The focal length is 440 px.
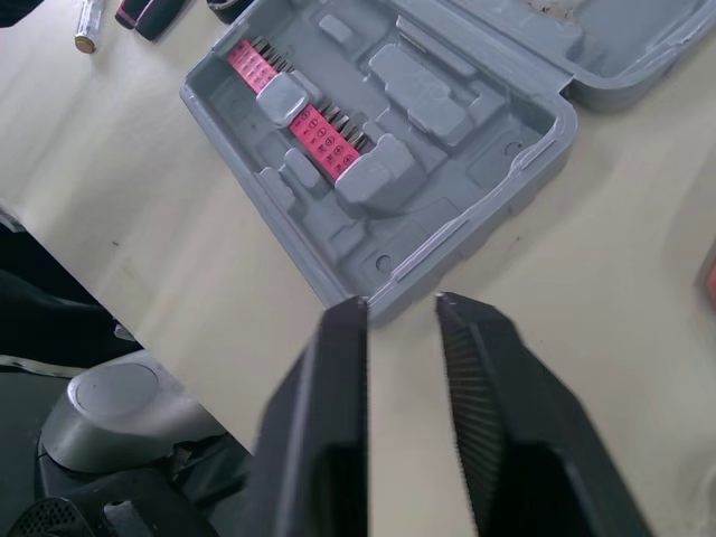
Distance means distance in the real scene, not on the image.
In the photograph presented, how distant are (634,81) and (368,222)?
0.371 ft

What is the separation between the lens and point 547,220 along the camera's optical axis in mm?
171

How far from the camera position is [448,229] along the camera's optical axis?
16.9 centimetres

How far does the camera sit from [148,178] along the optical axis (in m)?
0.28

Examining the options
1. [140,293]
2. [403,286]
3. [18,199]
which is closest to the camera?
[403,286]

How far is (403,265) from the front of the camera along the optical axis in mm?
171

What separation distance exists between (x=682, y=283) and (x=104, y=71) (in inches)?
16.16

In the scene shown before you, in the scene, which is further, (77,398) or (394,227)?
(77,398)

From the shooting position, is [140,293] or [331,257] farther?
[140,293]

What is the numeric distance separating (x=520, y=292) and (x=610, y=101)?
8.0 cm

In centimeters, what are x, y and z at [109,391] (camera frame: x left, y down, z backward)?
(18.1, 8.7, -31.6)

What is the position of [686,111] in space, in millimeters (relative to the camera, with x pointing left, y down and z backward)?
(-123, -60, -164)

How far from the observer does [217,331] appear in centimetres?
21.5

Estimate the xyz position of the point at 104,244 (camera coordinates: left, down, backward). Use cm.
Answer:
(16.2, -1.6, -27.9)

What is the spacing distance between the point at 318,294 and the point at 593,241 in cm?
10.8

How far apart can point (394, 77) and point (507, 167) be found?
70 mm

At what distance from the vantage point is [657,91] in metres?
0.17

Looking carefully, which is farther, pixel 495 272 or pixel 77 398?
pixel 77 398

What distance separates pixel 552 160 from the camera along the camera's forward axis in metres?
0.16

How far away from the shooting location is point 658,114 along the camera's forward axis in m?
0.17

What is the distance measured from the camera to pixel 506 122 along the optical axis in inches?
7.36

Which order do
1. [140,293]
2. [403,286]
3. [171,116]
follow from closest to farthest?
[403,286] → [140,293] → [171,116]

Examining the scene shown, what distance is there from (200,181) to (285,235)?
9.0 cm
